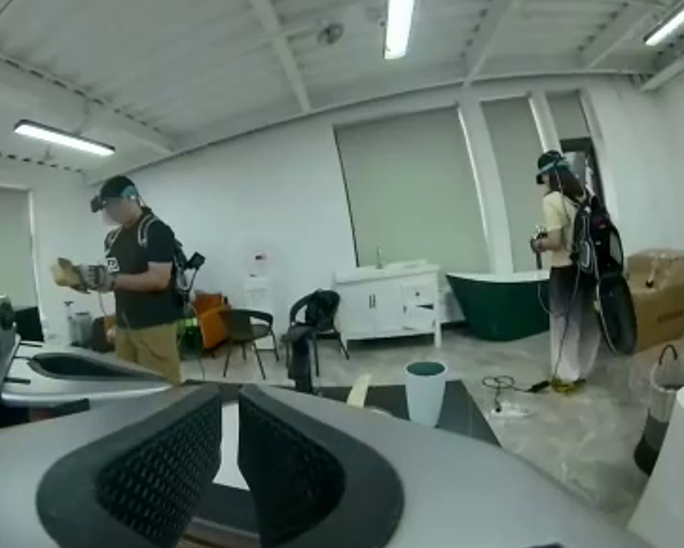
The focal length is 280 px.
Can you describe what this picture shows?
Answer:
Two people wearing headsets and backpacks stand in a white-walled room with chairs, a white cabinet and a green bathtub, seen from behind a gripper's dark textured jaws.
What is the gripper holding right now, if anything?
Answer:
It doesn't appear to hold anything.
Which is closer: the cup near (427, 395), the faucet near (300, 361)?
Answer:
cup
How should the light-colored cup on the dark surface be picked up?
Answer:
Grip its sides gently and keep it upright.
